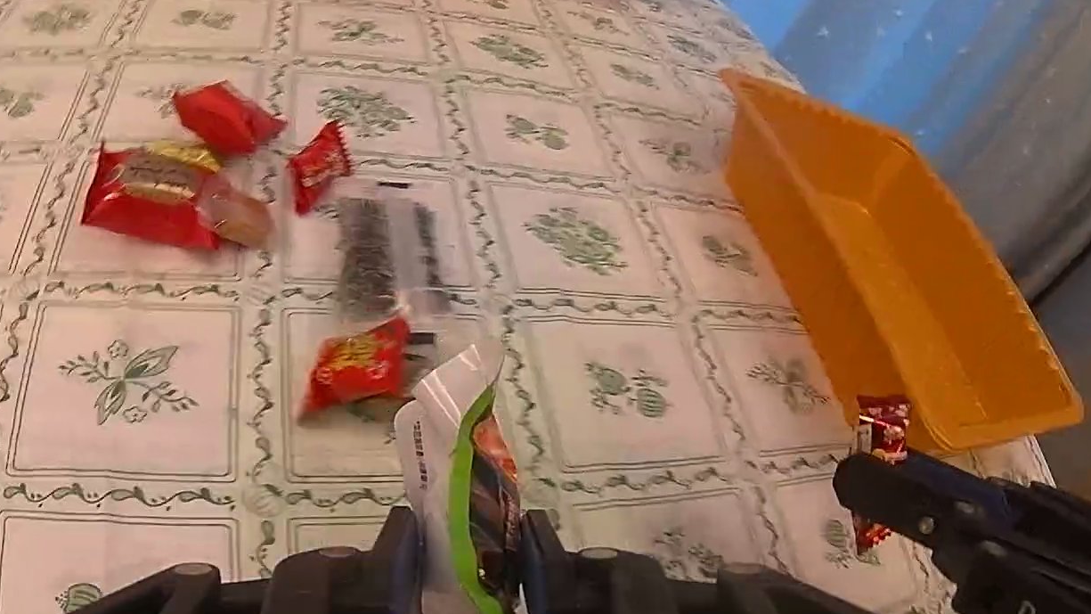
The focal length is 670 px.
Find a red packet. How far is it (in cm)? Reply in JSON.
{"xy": [361, 370], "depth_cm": 22.5}
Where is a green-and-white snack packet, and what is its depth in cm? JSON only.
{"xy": [463, 450], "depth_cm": 12.7}
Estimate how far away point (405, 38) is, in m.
0.396
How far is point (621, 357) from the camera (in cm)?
29.4
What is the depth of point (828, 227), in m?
0.299
